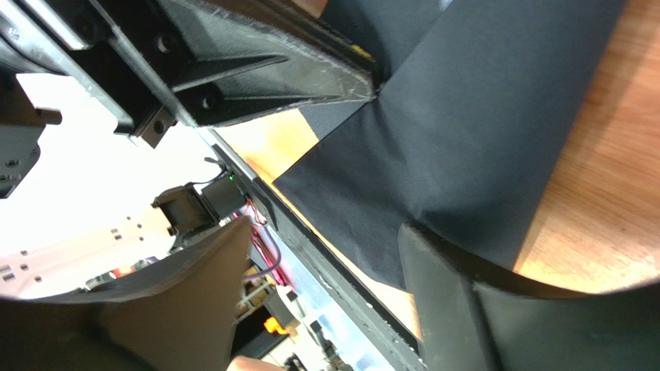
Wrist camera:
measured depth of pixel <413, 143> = 13.6 cm.
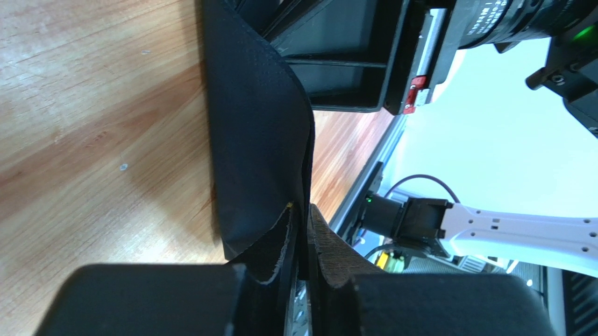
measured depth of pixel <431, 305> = 3.1 cm.
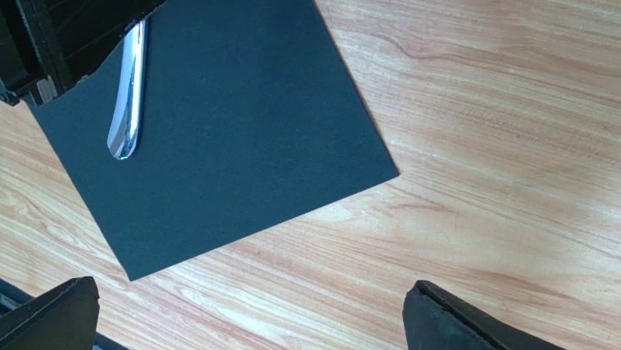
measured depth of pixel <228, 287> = 32.2 cm.
